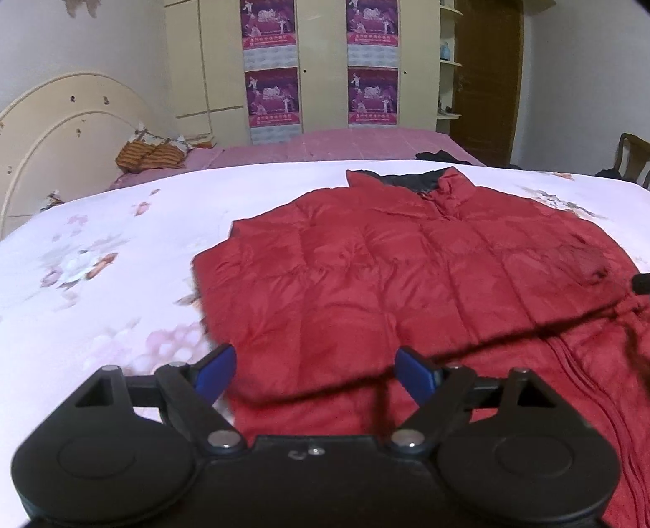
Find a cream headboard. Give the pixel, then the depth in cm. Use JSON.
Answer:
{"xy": [66, 138], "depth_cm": 85.9}

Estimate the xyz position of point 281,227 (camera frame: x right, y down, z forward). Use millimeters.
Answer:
(-40, -34, 284)

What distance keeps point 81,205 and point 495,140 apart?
3.410m

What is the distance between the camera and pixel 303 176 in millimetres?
462

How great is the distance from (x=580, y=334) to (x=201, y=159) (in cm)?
178.4

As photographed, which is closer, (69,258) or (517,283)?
(517,283)

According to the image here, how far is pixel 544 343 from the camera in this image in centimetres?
17.4

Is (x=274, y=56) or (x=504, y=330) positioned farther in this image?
(x=274, y=56)

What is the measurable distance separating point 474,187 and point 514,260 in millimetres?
196

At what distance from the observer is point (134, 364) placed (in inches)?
7.29

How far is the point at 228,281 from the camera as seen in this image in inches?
8.93

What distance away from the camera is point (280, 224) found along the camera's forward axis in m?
0.295

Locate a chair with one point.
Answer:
(635, 157)

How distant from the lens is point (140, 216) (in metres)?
0.374

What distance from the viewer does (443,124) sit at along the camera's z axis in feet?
8.522

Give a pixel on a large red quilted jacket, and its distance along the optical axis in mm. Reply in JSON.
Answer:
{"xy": [408, 285], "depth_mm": 211}

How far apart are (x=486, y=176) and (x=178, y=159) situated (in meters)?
1.508

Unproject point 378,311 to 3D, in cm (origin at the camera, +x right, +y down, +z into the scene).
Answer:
(3.4, 3.0, 19.5)

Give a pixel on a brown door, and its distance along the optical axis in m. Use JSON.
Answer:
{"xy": [487, 77], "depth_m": 2.319}

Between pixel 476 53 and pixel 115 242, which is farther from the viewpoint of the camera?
pixel 476 53

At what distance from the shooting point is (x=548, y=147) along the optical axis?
231.6 cm

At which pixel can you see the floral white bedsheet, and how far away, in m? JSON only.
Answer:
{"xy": [94, 293], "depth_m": 0.247}

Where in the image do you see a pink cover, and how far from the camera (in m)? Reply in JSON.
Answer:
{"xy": [345, 145], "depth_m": 1.547}
